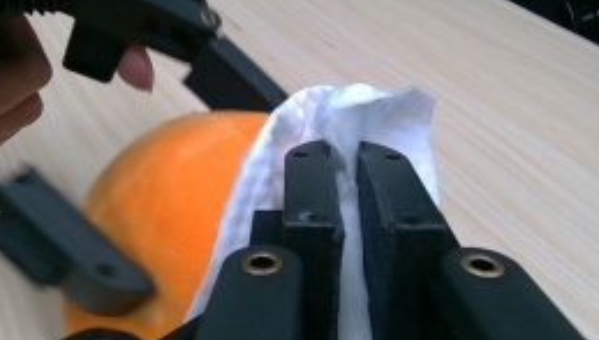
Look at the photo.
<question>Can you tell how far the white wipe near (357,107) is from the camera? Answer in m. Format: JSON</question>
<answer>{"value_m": 0.11}</answer>
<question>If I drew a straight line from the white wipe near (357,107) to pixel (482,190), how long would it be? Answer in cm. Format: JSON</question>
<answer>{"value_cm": 23}</answer>
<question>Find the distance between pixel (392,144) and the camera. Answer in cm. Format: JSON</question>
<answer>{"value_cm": 13}</answer>
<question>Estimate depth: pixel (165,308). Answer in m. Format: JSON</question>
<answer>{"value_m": 0.10}</answer>
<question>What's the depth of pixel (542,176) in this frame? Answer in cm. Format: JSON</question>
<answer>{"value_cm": 33}</answer>
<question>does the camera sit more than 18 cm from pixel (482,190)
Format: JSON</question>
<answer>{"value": true}</answer>
